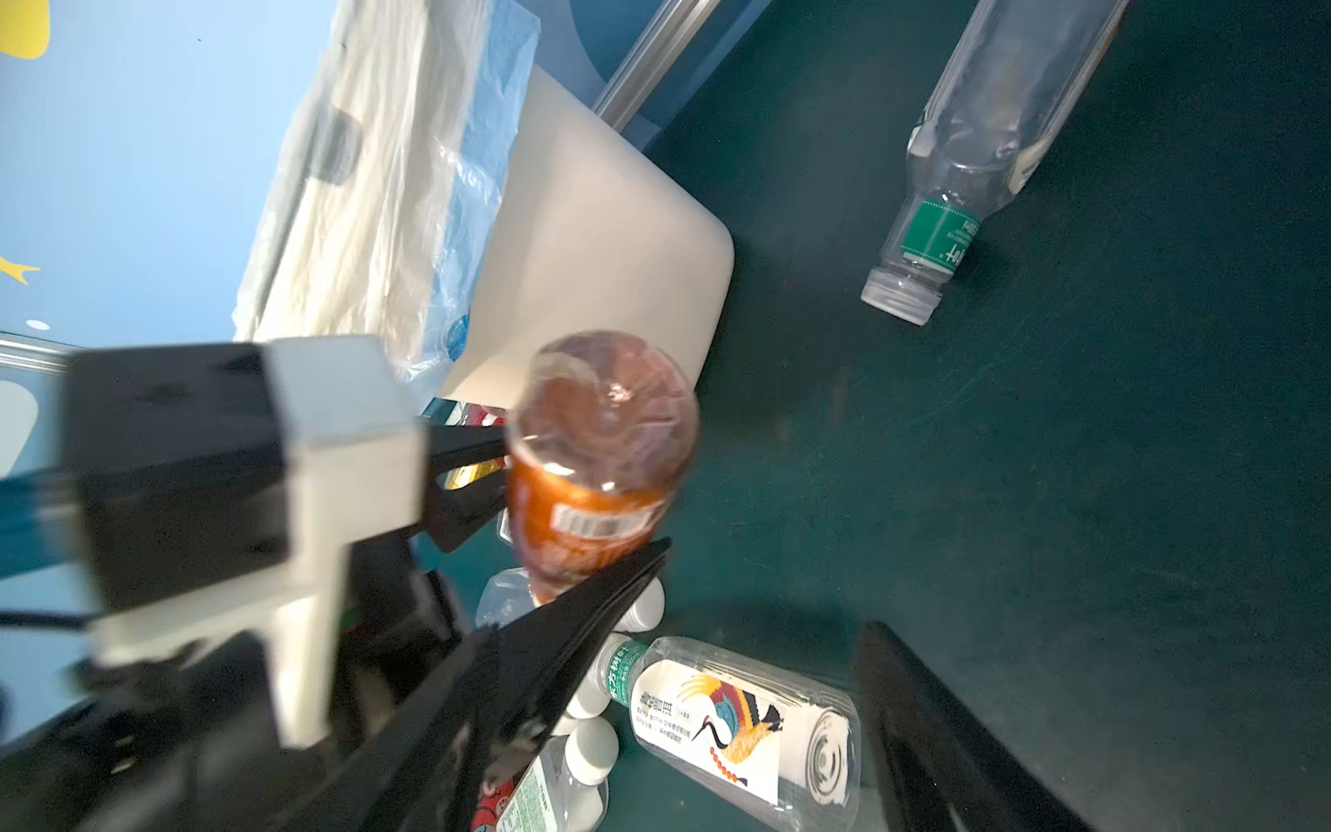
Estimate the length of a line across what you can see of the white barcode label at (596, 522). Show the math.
Actual span ~ 3.3 cm
Edges: (551, 522), (651, 522)
Apparent span = 651 - 551 = 100 px
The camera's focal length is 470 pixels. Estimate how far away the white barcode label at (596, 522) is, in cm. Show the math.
Depth = focal length * actual span / apparent span = 470 * 3.3 / 100 = 15.5 cm
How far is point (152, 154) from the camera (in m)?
0.492
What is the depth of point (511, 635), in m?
0.150
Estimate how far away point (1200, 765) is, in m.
0.172
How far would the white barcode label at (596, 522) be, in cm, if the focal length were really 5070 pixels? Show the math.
Depth = focal length * actual span / apparent span = 5070 * 3.3 / 100 = 167.3 cm
